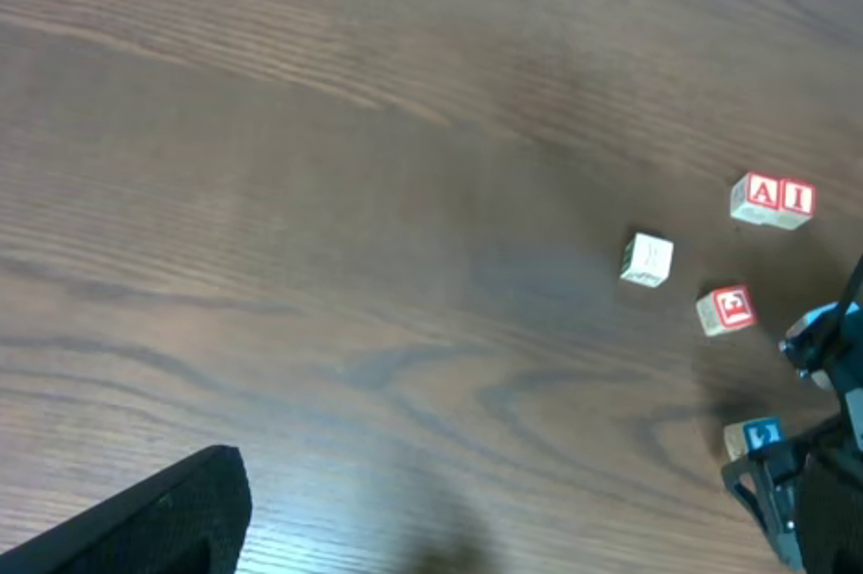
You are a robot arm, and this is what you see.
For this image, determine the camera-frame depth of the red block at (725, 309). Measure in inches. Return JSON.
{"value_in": 17.9}
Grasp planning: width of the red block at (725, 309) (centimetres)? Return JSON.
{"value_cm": 3.8}
